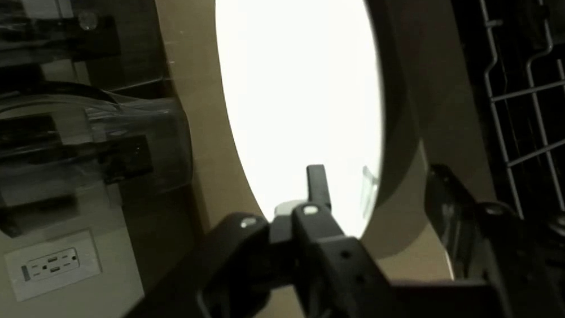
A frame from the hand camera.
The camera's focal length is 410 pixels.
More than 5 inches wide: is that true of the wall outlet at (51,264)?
No.
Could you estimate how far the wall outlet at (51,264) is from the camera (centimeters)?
66.3
